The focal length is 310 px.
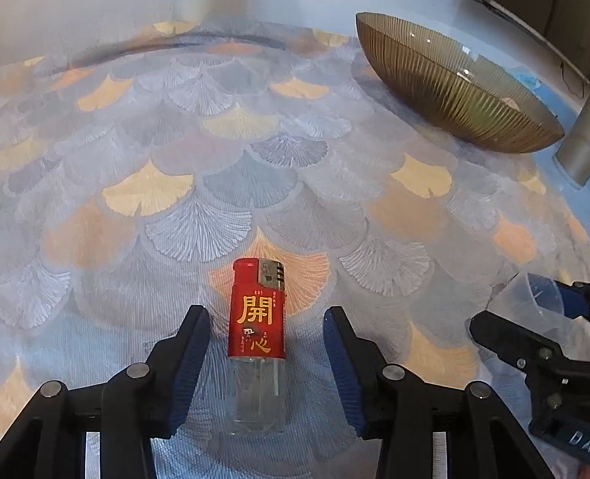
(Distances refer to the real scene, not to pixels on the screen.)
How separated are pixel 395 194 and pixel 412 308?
3.26 inches

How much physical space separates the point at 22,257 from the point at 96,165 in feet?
0.263

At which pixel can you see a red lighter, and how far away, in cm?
(257, 321), 11.8 cm

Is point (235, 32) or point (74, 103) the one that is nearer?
point (74, 103)

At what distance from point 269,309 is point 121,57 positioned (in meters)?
0.306

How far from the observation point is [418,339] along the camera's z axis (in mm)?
134

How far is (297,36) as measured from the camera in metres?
0.308

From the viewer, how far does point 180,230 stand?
15.0 cm

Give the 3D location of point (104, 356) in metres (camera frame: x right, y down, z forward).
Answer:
(-0.079, 0.050, 0.103)

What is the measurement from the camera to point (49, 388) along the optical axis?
57 mm

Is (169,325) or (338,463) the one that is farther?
(169,325)

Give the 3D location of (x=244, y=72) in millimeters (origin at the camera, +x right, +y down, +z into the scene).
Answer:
(-45, -157, 252)

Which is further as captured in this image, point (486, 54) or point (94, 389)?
point (486, 54)

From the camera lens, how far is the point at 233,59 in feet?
0.837

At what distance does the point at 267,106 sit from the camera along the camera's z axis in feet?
0.781

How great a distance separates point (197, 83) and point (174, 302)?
19.1 cm

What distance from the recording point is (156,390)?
0.069 m

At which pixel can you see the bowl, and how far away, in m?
(440, 94), 0.204 m

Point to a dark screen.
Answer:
(554, 5)

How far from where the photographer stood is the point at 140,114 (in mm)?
199
